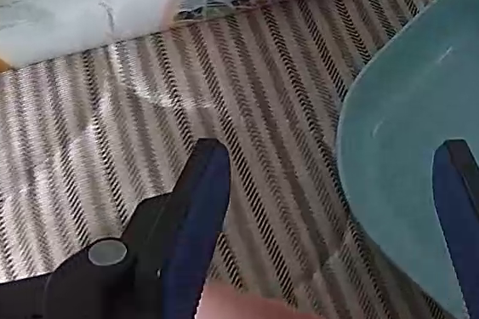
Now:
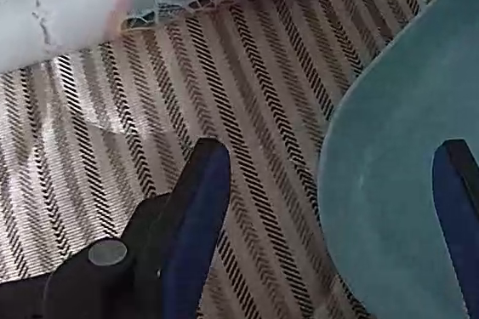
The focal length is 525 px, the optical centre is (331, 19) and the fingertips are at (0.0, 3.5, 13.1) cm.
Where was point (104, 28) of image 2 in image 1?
[160, 19]
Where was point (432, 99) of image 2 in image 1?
[432, 91]
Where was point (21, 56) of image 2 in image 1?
[89, 39]
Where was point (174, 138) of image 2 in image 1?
[215, 112]
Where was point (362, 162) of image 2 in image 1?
[372, 137]
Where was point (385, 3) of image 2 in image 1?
[391, 9]
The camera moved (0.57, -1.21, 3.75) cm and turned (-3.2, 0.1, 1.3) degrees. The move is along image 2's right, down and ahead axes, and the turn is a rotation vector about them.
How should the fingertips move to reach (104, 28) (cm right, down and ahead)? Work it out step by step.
Same point in image 1: (160, 19)
Lens distortion: too large to triangulate
Estimated depth ≈ 15.4 cm
Right of the camera ≈ -7.1 cm
Down from the camera ≈ 0.3 cm
Offset = (right, down, depth) - fingertips = (-7.1, 0.3, 15.4) - (0.0, 3.5, 13.1) = (-7.1, -3.2, 2.3) cm
Between the fingers? no
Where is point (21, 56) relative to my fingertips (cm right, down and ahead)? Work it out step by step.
Same point in image 1: (89, 39)
Lens distortion: too large to triangulate
Estimated depth ≈ 14.6 cm
Right of the camera ≈ -9.9 cm
Down from the camera ≈ 1.2 cm
Offset = (right, down, depth) - fingertips = (-9.9, 1.2, 14.6) - (0.0, 3.5, 13.1) = (-9.9, -2.3, 1.5) cm
Between the fingers? no
